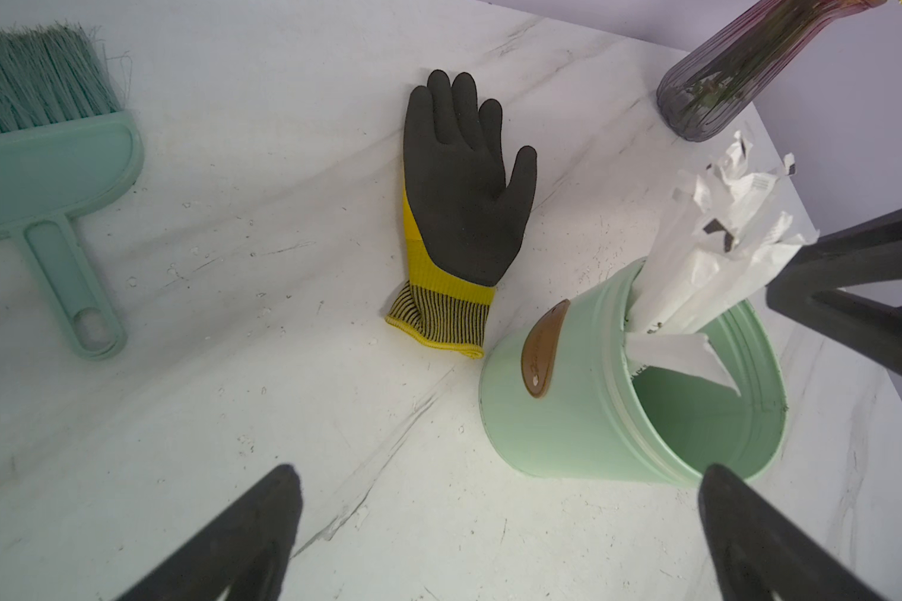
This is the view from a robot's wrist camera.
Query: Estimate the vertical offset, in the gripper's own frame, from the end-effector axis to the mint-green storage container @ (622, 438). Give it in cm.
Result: 5.7 cm down
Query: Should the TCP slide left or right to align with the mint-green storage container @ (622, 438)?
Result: Right
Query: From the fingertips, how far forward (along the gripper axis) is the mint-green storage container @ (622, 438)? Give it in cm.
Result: ~6.2 cm
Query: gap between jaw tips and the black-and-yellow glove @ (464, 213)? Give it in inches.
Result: ~9.8 in
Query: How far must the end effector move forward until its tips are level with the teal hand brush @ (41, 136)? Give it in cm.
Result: ~16.9 cm
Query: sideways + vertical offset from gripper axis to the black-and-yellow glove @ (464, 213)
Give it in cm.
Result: 3.3 cm to the left; 2.6 cm down
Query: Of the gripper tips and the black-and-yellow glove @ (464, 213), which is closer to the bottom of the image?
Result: The gripper tips
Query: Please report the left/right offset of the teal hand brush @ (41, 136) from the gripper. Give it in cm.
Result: 26.2 cm to the left
